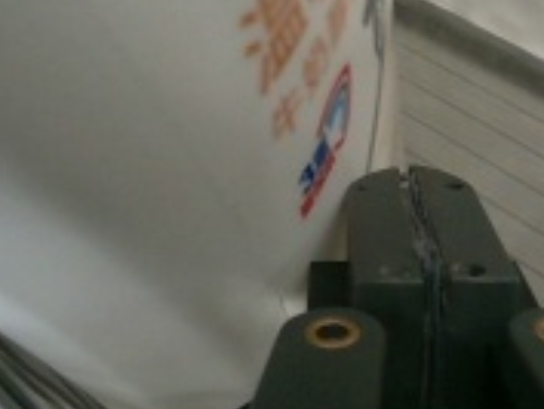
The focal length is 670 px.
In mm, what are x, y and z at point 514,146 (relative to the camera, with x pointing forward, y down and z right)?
(181, -16, 68)

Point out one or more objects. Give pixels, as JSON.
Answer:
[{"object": "white bottle", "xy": [50, 47]}]

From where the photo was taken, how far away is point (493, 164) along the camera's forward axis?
180 millimetres

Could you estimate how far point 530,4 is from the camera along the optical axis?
18.1 centimetres

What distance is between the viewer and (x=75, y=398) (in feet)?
0.562

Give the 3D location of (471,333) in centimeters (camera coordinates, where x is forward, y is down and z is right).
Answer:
(7.7, 1.5, 2.3)

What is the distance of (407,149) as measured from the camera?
0.614ft

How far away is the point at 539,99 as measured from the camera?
18.5 centimetres

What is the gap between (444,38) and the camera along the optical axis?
0.202 metres

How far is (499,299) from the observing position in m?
0.076

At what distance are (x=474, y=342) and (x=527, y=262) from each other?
0.321 feet

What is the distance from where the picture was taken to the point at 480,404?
7.7cm
